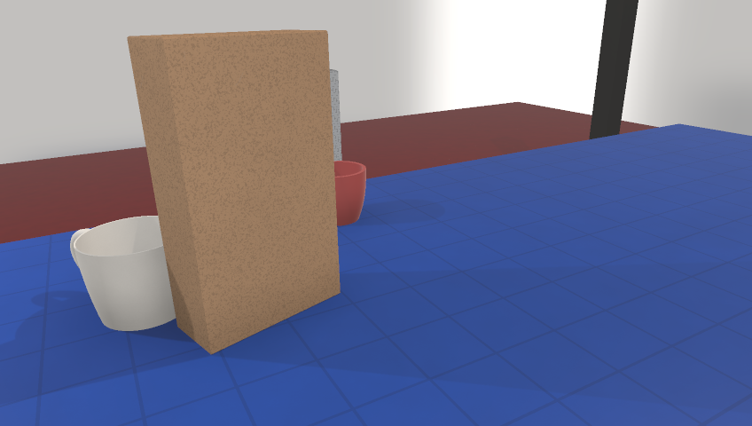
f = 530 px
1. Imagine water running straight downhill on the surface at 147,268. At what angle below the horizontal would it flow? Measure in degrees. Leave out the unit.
87
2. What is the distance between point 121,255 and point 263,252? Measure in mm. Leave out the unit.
87
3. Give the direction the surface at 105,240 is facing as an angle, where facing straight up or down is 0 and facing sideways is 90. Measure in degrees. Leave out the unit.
88
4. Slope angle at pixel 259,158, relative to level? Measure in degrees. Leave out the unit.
90
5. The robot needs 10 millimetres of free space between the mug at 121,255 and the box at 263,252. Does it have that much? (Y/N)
N
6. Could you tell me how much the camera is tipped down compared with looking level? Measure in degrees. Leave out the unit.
21
